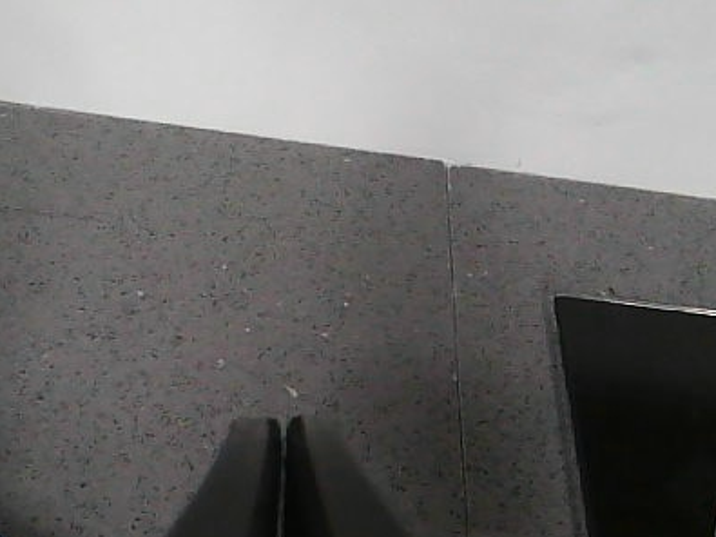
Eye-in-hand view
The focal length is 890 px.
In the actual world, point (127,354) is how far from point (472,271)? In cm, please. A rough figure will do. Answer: 21 cm
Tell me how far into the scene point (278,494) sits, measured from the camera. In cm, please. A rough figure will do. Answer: 10 cm
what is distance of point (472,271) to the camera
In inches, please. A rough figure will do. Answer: 21 in
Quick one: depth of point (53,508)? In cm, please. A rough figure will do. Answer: 41 cm
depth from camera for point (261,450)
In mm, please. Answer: 105 mm
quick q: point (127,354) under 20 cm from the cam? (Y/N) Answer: N
